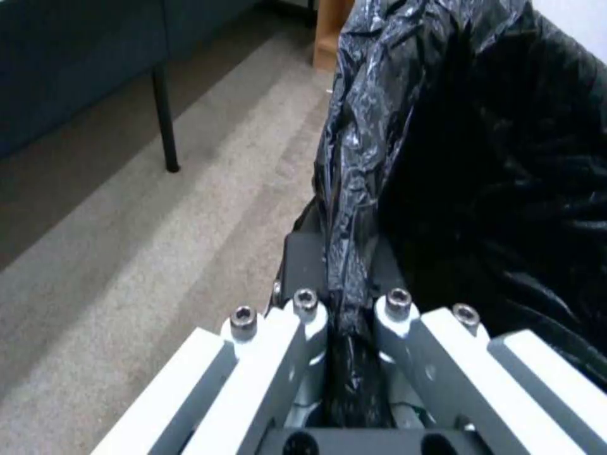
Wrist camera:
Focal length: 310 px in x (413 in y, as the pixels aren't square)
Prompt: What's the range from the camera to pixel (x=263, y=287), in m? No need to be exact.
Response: That's 0.53m.

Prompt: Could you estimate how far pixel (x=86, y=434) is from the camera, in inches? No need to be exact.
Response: Around 15in.

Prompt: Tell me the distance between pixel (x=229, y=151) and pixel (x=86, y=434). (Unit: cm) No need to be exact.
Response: Straight line: 51cm.

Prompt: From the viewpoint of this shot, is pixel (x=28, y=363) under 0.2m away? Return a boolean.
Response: false

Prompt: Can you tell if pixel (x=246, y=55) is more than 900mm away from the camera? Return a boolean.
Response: true

